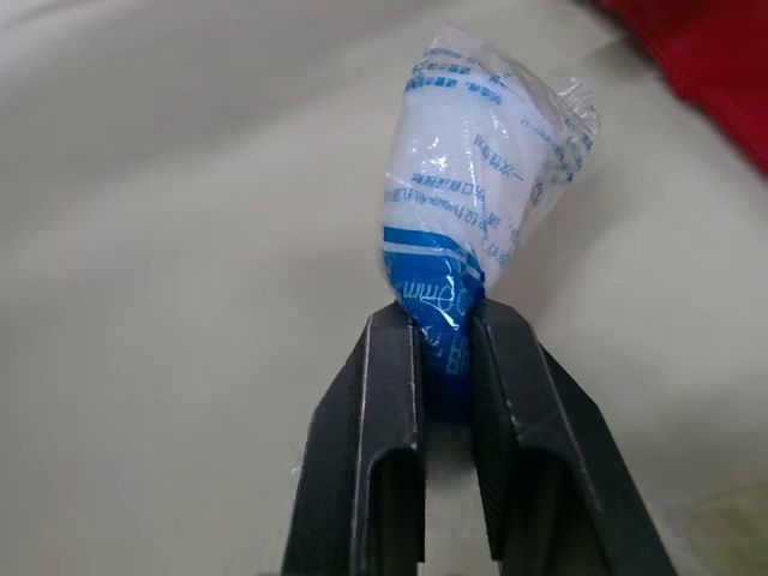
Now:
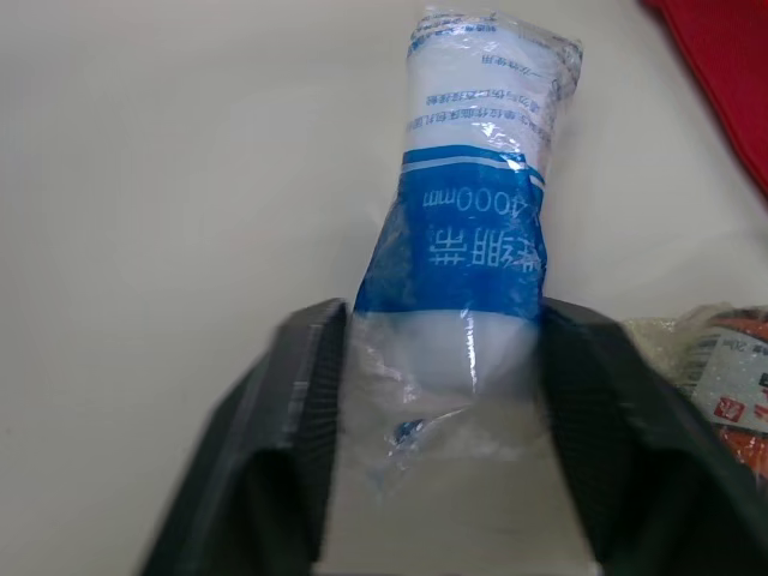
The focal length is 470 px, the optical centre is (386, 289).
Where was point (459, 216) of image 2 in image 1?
moved
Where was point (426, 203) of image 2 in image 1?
moved
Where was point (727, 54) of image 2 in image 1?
out of view
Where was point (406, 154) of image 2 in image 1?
moved
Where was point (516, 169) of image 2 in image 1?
moved
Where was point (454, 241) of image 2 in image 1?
moved
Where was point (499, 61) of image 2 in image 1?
moved
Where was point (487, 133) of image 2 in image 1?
moved
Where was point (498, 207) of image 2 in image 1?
moved
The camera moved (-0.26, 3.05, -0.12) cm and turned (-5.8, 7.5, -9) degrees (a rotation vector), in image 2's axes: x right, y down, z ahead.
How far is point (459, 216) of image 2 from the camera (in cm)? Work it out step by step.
Same point in image 1: it moved, so can't triangulate
Depth ≈ 9.1 cm
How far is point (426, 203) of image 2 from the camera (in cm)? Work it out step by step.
Same point in image 1: it moved, so can't triangulate
Depth ≈ 9.7 cm
